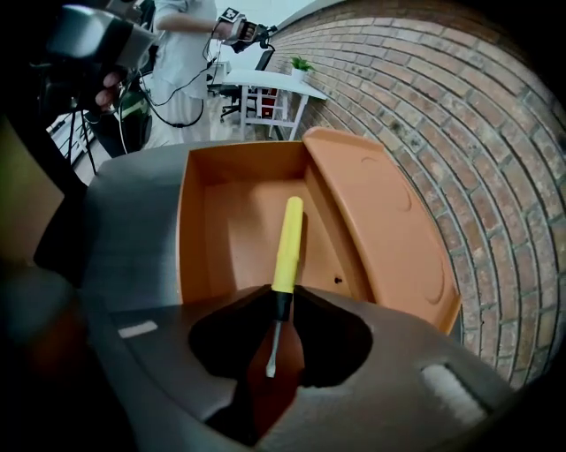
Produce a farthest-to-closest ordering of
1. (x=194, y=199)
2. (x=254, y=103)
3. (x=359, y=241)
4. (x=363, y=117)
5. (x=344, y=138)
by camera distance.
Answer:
1. (x=254, y=103)
2. (x=363, y=117)
3. (x=344, y=138)
4. (x=194, y=199)
5. (x=359, y=241)

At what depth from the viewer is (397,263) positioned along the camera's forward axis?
3.38 inches

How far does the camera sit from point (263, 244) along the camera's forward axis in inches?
5.47

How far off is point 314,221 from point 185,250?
0.134 meters

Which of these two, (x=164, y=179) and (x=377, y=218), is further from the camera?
(x=164, y=179)

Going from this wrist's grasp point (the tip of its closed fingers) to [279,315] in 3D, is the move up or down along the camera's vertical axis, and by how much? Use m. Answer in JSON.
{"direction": "down", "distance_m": 0.026}

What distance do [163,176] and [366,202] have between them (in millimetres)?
261

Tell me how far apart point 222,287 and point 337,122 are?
2.746 feet

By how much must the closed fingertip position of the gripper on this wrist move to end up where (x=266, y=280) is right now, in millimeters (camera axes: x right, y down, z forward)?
(-10, 3, 17)

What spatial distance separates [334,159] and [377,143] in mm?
103

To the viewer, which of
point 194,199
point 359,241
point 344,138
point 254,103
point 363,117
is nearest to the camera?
point 359,241

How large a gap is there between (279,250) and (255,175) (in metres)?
0.104

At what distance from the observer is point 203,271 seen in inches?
4.18

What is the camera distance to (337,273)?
13.2 centimetres

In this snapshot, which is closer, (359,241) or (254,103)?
(359,241)

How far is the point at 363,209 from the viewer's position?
0.339ft

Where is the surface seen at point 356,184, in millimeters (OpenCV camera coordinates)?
(69, -36, 116)

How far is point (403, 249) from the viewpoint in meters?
0.093

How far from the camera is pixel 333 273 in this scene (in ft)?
0.437

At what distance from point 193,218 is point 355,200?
14.4cm

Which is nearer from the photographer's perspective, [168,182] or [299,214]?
[299,214]

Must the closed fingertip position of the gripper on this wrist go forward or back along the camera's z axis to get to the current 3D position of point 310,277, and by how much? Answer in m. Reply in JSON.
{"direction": "forward", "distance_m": 0.024}

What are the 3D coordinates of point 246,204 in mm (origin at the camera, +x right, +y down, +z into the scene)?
(-46, -22, 157)

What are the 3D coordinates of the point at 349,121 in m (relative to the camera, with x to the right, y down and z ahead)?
(0.314, -0.486, 0.512)

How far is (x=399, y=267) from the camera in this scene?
0.085 metres

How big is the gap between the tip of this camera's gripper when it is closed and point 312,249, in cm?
5.9

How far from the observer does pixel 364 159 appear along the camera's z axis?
0.464 ft
